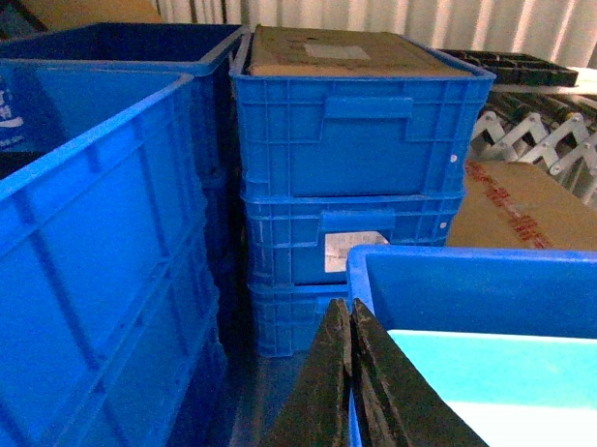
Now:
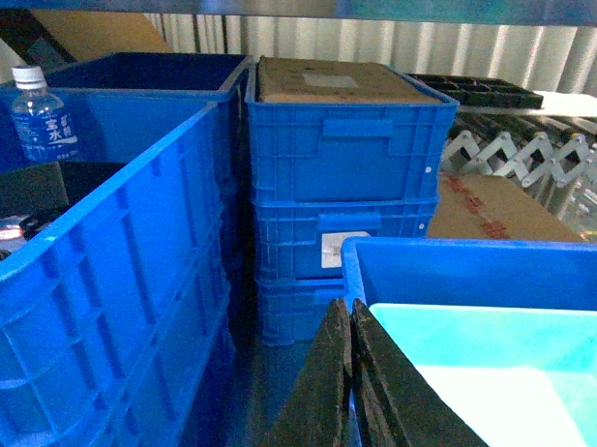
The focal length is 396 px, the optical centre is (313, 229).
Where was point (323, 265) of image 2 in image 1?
[326, 269]
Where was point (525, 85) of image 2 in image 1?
[554, 61]
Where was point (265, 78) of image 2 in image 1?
[258, 48]
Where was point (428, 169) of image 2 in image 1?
[453, 158]
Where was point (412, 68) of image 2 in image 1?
[429, 40]
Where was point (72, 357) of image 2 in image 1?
out of view
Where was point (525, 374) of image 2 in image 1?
[574, 415]
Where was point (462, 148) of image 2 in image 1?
[485, 131]
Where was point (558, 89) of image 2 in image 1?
[590, 65]
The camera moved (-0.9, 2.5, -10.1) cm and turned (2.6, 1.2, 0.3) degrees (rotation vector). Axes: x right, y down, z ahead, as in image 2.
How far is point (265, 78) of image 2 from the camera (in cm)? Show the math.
Match in image 1: (258, 48)
Lens distortion: small
Without the rotation = (258, 48) rotated by (-2.6, -1.2, -0.3) degrees = (250, 69)
Disparity in x = 250 - 265 = -15 px
Pixels from centre = 250 - 313 = -63 px
Depth = (focal length * move right - pixels from centre * move ahead) / disparity = (396 * (-0.9) - (-63) * (-10.1)) / (-15) = (-356.4 - 636.3) / (-15) = -992.7 / (-15) = 66.2 cm
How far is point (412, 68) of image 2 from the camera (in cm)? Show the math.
Match in image 1: (429, 40)
Lens distortion: small
Without the rotation = (429, 40) rotated by (-2.6, -1.2, -0.3) degrees = (417, 62)
Disparity in y = 62 - 68 = -6 px, too small to triangulate
Depth by eye ~ 151.8 cm
